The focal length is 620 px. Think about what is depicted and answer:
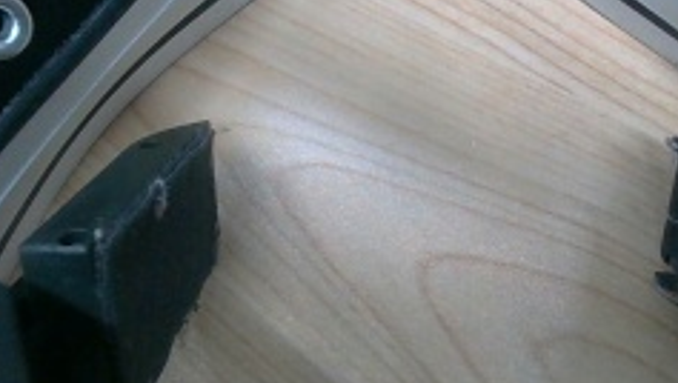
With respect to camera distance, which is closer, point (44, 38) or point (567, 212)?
point (44, 38)

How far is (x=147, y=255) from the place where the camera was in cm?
7.2

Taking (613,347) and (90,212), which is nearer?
(90,212)

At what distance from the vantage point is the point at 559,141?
0.111 metres

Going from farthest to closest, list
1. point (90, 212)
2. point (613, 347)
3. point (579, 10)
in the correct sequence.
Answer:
1. point (579, 10)
2. point (613, 347)
3. point (90, 212)

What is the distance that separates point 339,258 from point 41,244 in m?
0.051

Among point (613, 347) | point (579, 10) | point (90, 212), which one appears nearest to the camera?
point (90, 212)

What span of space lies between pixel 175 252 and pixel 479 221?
0.169 feet

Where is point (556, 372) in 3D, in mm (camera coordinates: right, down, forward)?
(33, 28, 96)

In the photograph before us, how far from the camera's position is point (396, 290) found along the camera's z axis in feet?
0.336

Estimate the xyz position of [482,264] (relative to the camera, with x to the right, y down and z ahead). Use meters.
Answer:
(0.024, 0.012, 0.103)

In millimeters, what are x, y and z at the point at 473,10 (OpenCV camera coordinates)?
(28, -37, 124)

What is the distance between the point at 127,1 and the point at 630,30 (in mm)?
92

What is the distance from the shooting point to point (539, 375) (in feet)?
0.315

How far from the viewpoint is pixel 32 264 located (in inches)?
2.48

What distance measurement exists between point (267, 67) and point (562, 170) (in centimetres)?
5.9

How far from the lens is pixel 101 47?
9.2 cm

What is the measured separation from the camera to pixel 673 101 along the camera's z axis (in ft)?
0.370

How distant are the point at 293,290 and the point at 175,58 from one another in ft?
0.163

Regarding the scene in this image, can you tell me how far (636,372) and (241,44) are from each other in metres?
0.091

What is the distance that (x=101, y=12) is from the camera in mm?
89

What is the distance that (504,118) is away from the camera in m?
0.114

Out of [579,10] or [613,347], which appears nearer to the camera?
[613,347]
